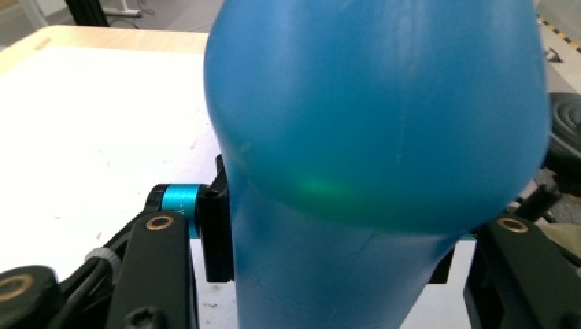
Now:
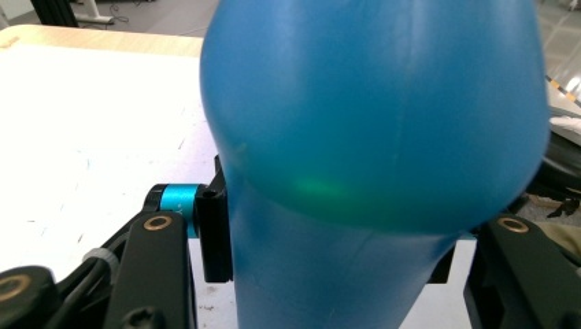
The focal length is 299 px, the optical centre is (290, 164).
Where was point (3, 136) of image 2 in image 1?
[34, 136]
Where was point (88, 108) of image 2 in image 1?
[109, 109]
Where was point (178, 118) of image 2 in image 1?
[192, 118]
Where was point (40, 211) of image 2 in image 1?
[64, 208]
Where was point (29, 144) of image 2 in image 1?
[56, 144]
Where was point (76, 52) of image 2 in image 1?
[100, 52]
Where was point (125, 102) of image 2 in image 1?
[143, 101]
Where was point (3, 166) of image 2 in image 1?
[34, 165]
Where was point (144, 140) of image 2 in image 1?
[159, 140]
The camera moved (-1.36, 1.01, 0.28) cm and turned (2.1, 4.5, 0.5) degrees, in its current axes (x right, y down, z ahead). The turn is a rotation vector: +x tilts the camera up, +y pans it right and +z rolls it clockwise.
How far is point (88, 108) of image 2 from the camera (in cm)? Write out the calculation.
In image 1: (109, 109)
Lens distortion: small
Corrected for the turn = (109, 109) rotated by (-2.1, -4.5, -0.5) degrees = (76, 119)
Shift in x = 76 - 88 = -12 px
Pixels from centre = 76 - 290 = -214 px
Depth = (focal length · move right - pixels from centre · move ahead) / shift = (299 · (-1.36) - (-214) · 0.28) / (-12) = (-406.64 - (-59.92)) / (-12) = -346.72 / (-12) = 28.9 cm
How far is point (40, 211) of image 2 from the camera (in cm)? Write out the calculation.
In image 1: (64, 208)
Lens distortion: small
Corrected for the turn = (64, 208) rotated by (-2.1, -4.5, -0.5) degrees = (23, 225)
Shift in x = 23 - 40 = -17 px
Pixels from centre = 23 - 290 = -267 px
Depth = (focal length · move right - pixels from centre · move ahead) / shift = (299 · (-1.36) - (-267) · 0.28) / (-17) = (-406.64 - (-74.76)) / (-17) = -331.88 / (-17) = 19.5 cm
